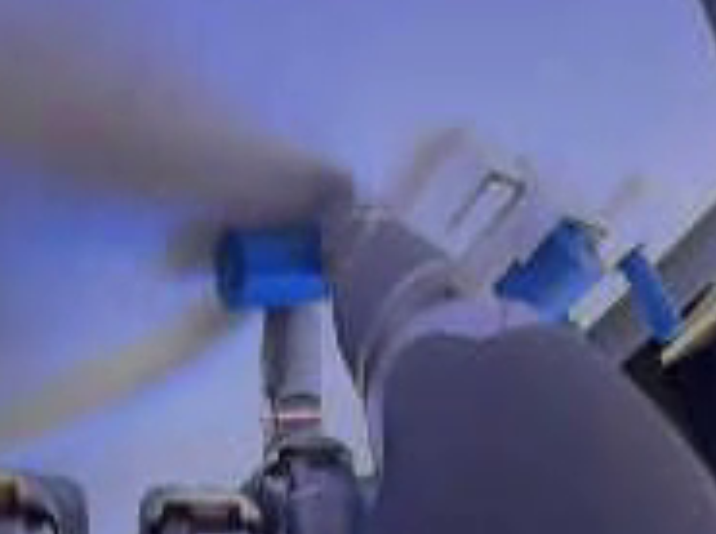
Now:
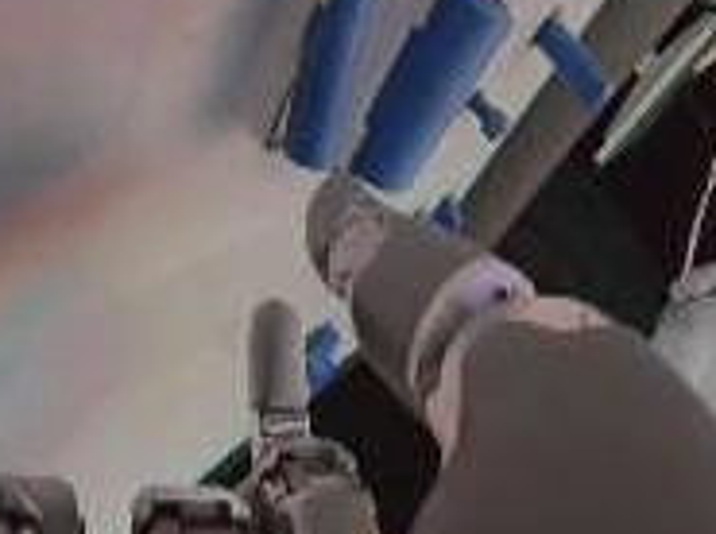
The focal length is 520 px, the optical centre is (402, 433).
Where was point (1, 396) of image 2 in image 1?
[98, 471]
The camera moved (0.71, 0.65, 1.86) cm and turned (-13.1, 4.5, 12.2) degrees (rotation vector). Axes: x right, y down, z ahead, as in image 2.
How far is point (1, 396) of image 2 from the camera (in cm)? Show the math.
In image 1: (98, 471)
Lens distortion: too large to triangulate
Depth ≈ 12.0 cm
